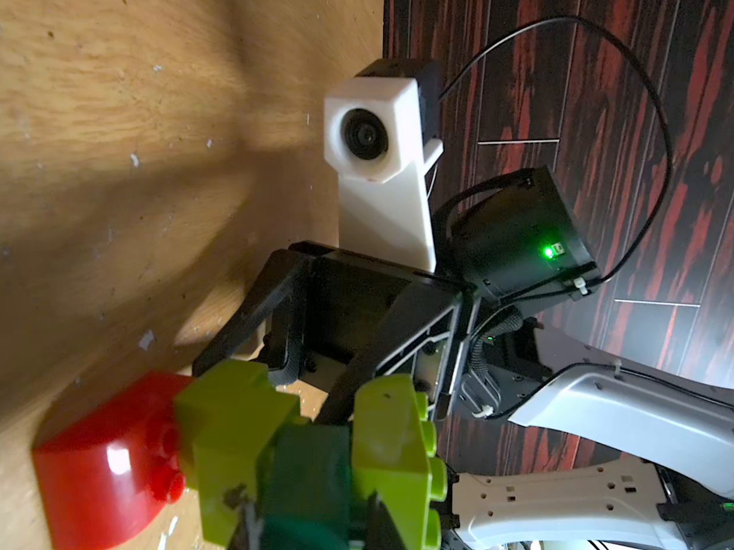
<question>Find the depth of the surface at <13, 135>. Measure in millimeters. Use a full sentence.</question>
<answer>In camera coordinates, the surface at <13, 135> has a depth of 82 mm.</answer>
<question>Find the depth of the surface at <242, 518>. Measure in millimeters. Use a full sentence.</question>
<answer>In camera coordinates, the surface at <242, 518> has a depth of 79 mm.</answer>
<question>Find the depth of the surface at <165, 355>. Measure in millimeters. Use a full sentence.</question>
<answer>In camera coordinates, the surface at <165, 355> has a depth of 141 mm.</answer>
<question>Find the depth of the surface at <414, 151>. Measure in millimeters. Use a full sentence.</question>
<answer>In camera coordinates, the surface at <414, 151> has a depth of 155 mm.</answer>
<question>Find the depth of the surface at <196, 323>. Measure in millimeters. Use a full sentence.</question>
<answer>In camera coordinates, the surface at <196, 323> has a depth of 161 mm.</answer>
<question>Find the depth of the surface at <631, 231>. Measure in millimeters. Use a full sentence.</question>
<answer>In camera coordinates, the surface at <631, 231> has a depth of 661 mm.</answer>
